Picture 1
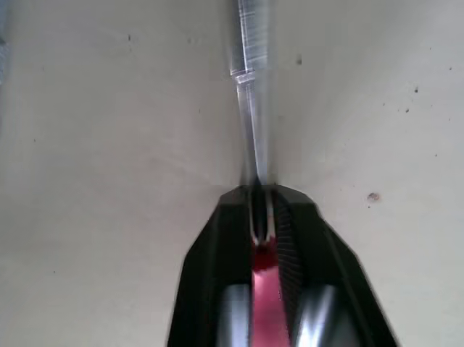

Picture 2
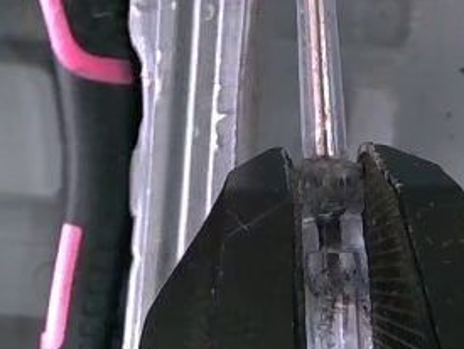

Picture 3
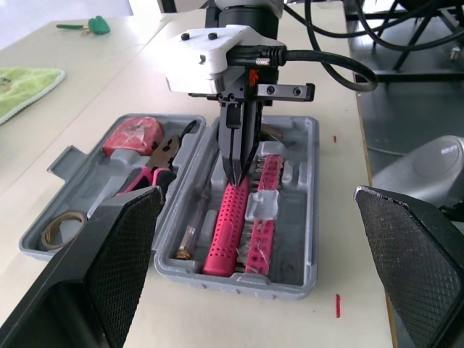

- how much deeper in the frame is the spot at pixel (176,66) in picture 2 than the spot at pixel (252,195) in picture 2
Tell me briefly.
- It's 3.3 cm farther away.
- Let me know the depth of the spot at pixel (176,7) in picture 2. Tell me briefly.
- Depth: 11.2 cm.
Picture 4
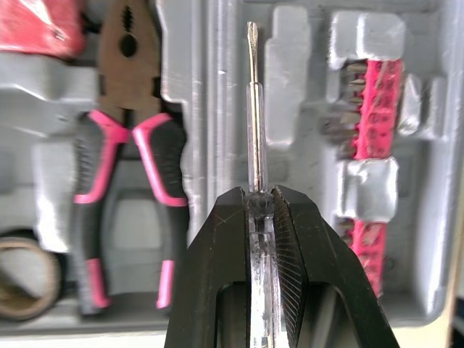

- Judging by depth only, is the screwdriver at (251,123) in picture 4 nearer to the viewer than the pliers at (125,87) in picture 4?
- yep
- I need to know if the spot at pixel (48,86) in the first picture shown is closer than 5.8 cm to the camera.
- nope
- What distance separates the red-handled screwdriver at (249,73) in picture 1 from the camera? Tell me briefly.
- Approximately 8.4 cm.
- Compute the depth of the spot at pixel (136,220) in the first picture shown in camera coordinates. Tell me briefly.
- Estimated at 9.8 cm.
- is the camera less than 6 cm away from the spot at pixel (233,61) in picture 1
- nope
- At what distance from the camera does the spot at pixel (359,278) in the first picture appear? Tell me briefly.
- Roughly 6.4 cm.
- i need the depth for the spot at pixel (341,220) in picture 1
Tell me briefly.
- It's roughly 10.0 cm from the lens.
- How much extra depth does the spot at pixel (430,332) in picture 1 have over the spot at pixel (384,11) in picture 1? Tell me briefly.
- About 3.4 cm.
